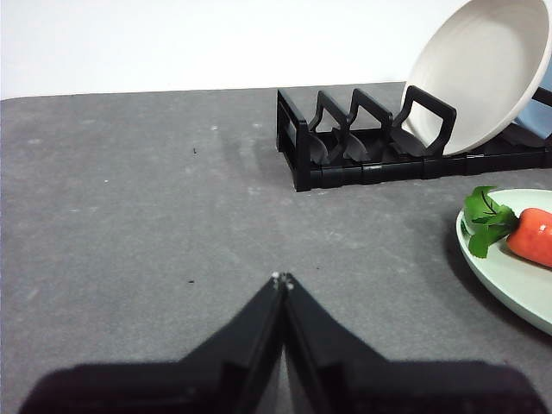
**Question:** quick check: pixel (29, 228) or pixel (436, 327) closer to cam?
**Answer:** Pixel (436, 327)

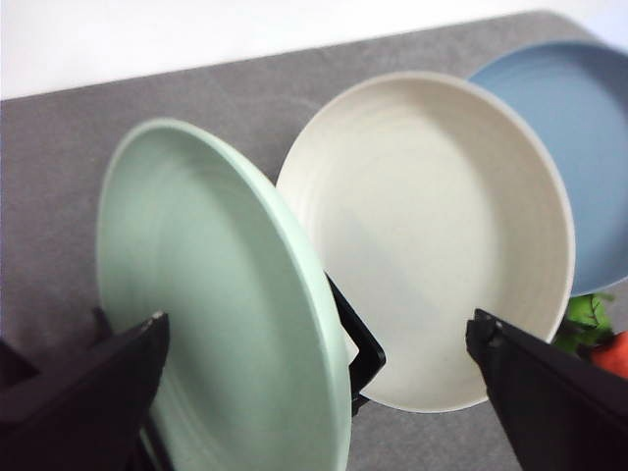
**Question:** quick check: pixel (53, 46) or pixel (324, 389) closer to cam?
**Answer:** Pixel (324, 389)

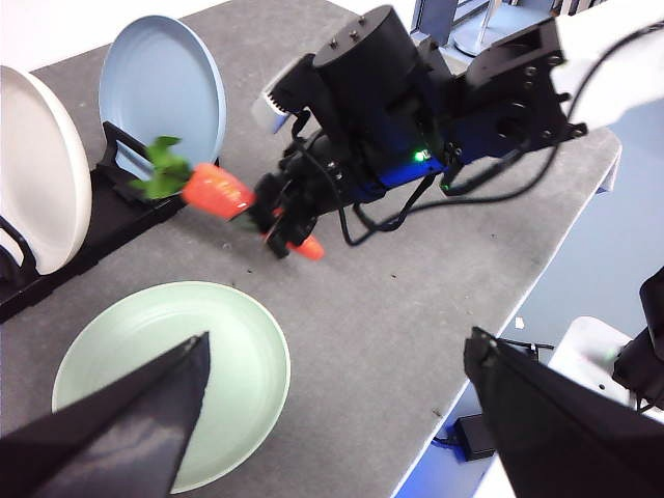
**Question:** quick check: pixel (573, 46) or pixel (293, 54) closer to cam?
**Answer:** Pixel (573, 46)

